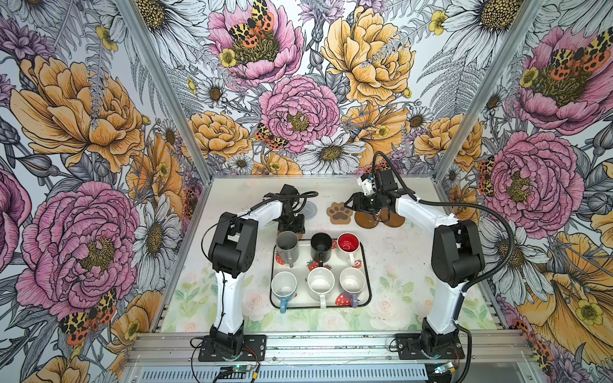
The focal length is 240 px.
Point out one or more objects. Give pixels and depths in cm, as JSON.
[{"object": "black mug", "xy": [321, 243], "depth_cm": 93.6}]
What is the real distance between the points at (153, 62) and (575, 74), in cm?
125.8
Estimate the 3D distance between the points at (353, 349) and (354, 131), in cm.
85.2
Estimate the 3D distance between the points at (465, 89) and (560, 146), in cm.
40.9
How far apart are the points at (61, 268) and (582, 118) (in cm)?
129.9
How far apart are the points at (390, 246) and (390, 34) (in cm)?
76.9
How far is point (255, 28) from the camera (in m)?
0.801
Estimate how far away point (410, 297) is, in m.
0.862
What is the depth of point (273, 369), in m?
0.716
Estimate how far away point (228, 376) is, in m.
0.732
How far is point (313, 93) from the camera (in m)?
0.966
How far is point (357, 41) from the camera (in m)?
0.832
